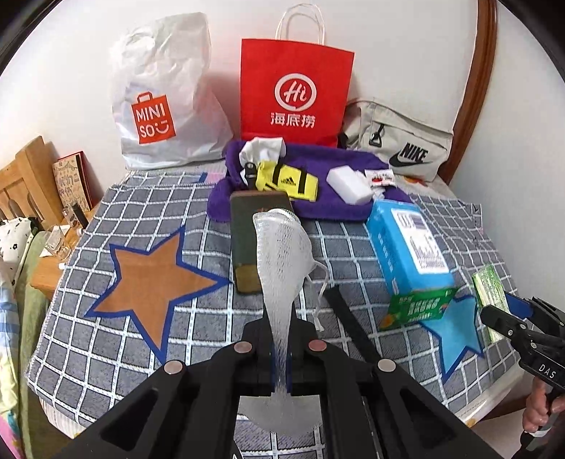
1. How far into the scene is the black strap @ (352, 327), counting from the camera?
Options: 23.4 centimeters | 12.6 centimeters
23.4 centimeters
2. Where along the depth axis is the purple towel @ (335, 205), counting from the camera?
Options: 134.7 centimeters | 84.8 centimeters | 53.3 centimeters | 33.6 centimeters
33.6 centimeters
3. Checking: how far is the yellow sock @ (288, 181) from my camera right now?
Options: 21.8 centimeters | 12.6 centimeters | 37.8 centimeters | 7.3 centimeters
37.8 centimeters
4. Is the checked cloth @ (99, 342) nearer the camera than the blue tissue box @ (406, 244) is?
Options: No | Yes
Yes
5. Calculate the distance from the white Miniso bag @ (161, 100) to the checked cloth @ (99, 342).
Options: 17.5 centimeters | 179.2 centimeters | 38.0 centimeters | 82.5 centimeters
38.0 centimeters
